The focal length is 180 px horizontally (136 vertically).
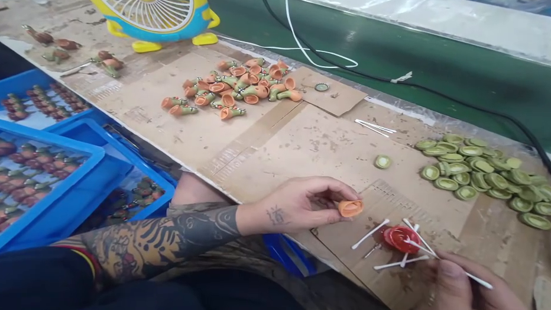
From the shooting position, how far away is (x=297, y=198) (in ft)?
0.739

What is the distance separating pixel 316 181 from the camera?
0.740 feet

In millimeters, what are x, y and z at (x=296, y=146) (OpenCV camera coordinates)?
(42, -23, 354)

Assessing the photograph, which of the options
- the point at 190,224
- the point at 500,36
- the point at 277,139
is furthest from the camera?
the point at 500,36

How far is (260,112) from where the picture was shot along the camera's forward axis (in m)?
0.386

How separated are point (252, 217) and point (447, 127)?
0.442 meters

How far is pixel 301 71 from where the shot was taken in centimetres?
43.7

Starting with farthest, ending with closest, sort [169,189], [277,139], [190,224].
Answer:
1. [169,189]
2. [277,139]
3. [190,224]

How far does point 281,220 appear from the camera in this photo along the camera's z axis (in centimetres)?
22.9

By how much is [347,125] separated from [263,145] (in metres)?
0.183

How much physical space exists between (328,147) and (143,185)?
520mm

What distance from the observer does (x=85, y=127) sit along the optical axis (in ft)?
1.743

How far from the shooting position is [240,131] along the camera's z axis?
0.369 metres

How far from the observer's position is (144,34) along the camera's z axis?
42.1 cm

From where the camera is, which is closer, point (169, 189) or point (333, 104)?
point (333, 104)

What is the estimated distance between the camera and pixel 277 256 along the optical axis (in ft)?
1.723

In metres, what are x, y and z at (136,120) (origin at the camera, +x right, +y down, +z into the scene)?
(-0.291, -0.098, 0.379)

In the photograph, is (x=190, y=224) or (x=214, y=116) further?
(x=214, y=116)

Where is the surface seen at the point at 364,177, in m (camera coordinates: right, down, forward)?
(0.154, 0.050, 0.327)

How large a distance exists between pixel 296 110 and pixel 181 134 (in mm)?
244

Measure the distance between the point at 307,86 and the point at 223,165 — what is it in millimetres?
297

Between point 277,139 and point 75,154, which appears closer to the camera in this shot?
point 277,139

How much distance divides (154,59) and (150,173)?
1.299ft
